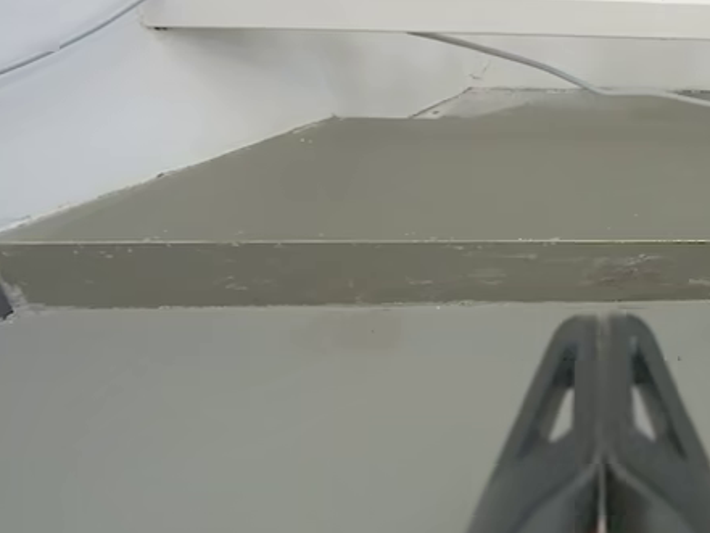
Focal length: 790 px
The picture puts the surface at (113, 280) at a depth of 82 cm.
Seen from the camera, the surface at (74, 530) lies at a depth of 64 cm.
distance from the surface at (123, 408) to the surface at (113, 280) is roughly 14 cm
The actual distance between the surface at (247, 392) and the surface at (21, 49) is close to 34 cm.
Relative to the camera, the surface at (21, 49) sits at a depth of 75 cm.
